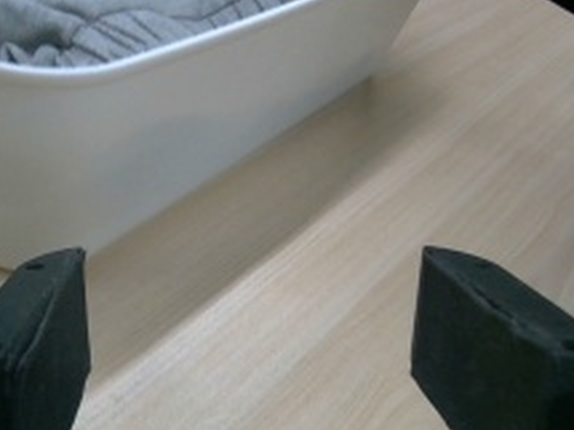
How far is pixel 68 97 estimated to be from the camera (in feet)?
0.43

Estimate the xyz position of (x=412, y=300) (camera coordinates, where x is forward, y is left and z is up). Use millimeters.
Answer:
(250, -51, -36)

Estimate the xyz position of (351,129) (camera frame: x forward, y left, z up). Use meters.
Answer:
(0.313, -0.032, 0.044)

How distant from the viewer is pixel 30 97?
129 millimetres

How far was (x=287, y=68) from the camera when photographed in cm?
21.3

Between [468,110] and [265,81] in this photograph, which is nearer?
[265,81]

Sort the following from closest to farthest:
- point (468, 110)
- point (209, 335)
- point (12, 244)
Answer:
point (12, 244), point (209, 335), point (468, 110)

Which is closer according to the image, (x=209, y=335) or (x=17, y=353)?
(x=17, y=353)

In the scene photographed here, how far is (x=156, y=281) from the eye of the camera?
212 millimetres

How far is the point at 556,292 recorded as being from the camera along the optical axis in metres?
0.28

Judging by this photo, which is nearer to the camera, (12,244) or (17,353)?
(17,353)

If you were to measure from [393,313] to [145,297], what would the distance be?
101mm

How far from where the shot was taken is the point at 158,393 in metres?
0.18

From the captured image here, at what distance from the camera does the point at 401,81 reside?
1.183ft

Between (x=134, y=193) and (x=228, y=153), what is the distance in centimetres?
5.4

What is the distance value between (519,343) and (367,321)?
160 mm

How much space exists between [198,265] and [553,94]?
0.29m

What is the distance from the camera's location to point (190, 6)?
261 millimetres

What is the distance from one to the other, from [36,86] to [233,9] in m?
0.16

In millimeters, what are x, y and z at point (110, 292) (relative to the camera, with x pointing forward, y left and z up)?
(203, 64, -28)

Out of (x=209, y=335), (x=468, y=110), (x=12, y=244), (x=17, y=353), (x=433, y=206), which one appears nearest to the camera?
(x=17, y=353)

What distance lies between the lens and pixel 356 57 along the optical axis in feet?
0.92

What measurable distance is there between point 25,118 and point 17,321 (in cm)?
8.4
